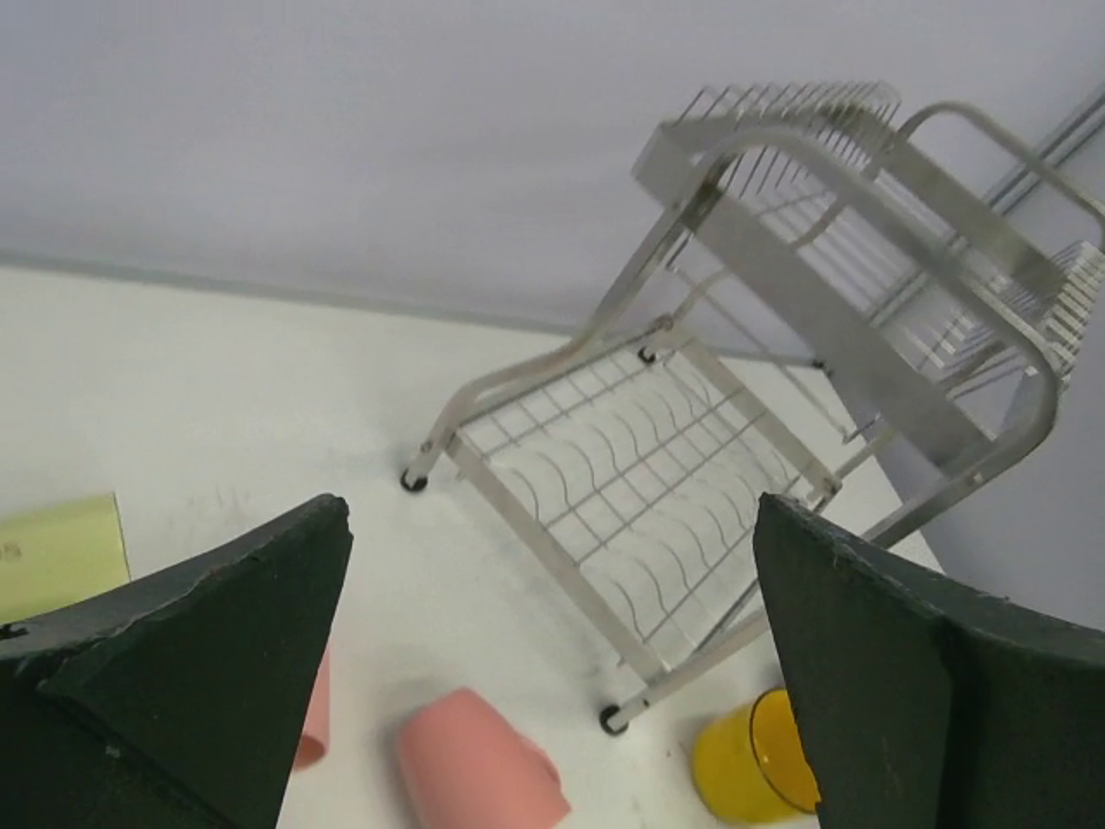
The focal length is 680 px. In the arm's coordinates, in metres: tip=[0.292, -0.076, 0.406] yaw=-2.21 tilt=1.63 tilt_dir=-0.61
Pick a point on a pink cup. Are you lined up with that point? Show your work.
Pink cup: pixel (473, 776)
Spot straight below the gripper: below the image
Error right in the image ≈ 0.088 m
Error up in the image ≈ 0.032 m
Image right, in the arm's axes = (cos(yaw), sin(yaw)) = (cos(-2.21), sin(-2.21)) = (-0.597, -0.803)
Image up, in the arm's axes = (-sin(yaw), cos(yaw)) = (0.803, -0.597)
Move = error right · image right + error up · image up = 0.088 · (-0.597, -0.803) + 0.032 · (0.803, -0.597) = (-0.027, -0.090) m
Target = tip + move = (0.292, -0.076) + (-0.027, -0.090) = (0.265, -0.166) m
Distance to move = √((-0.027)² + (-0.090)²) = 0.094 m
Lined up (within 0.02 m)? 0.094 ≥ 0.02, so no
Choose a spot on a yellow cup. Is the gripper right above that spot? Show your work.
Yellow cup: pixel (753, 776)
Spot straight below the gripper: below the image
Error right in the image ≈ 0.298 m
Error up in the image ≈ 0.058 m
Image right, in the arm's axes = (cos(yaw), sin(yaw)) = (cos(-2.21), sin(-2.21)) = (-0.597, -0.803)
Image up, in the arm's axes = (-sin(yaw), cos(yaw)) = (0.803, -0.597)
Move = error right · image right + error up · image up = 0.298 · (-0.597, -0.803) + 0.058 · (0.803, -0.597) = (-0.131, -0.274) m
Target = tip + move = (0.292, -0.076) + (-0.131, -0.274) = (0.161, -0.350) m
Distance to move = √((-0.131)² + (-0.274)²) = 0.304 m
Lined up (within 0.02 m)? 0.304 ≥ 0.02, so no
